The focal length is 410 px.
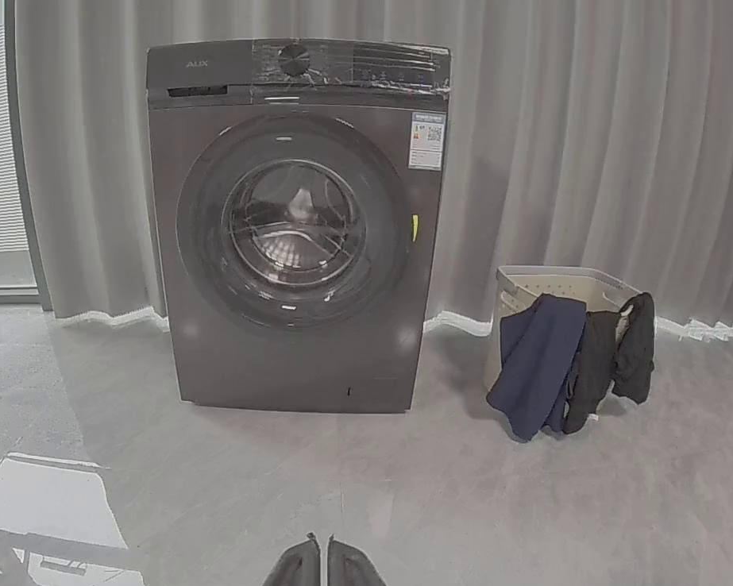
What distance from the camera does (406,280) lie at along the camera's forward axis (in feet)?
2.94

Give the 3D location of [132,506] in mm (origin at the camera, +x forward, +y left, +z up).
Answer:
(665, 453, -418)

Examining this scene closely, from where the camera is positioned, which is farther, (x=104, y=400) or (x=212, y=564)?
(x=104, y=400)

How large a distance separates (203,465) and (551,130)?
1479 mm

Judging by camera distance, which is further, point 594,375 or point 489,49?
point 489,49

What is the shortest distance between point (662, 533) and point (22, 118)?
2118 millimetres

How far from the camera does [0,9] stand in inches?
40.80

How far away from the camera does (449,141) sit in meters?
1.31

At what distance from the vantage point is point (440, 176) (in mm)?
822

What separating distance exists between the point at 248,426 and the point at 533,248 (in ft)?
3.82

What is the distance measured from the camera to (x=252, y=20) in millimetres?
1093

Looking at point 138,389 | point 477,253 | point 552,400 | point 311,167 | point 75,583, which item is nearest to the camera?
point 75,583

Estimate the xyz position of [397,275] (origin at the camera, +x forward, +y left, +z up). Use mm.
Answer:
(891, -67, 38)

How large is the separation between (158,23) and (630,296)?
63.86 inches

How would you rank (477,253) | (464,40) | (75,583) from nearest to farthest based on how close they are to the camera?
(75,583), (464,40), (477,253)

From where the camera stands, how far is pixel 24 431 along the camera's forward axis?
31.17 inches

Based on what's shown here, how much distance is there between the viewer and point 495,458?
0.91 metres

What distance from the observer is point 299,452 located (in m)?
0.88

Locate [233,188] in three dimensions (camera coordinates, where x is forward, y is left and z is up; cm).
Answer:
(79.6, 26.2, 21.4)

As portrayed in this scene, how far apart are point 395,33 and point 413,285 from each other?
0.83 meters

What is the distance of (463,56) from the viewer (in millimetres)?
1223

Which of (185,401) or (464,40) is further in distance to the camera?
(464,40)

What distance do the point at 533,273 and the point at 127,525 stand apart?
3.828ft
